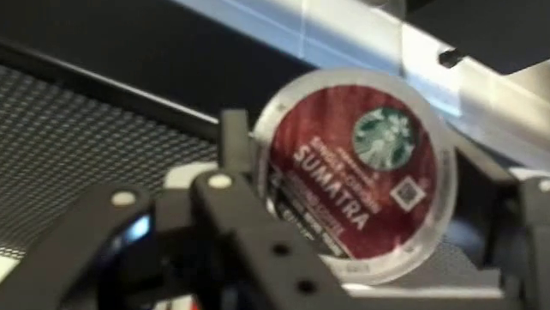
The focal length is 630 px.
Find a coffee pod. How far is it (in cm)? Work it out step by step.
Position in the image: (361, 167)
Endpoints: (281, 89), (437, 244)
Size in pixels = √((437 − 281)² + (244 − 89)²) = 220 px
True size ≈ 5.0 cm
Distance = focal length × true size / size in pixels = 630 × 5.0 / 220 = 14.3 cm
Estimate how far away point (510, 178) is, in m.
0.127
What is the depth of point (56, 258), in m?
0.100
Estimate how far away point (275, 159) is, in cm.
15.0
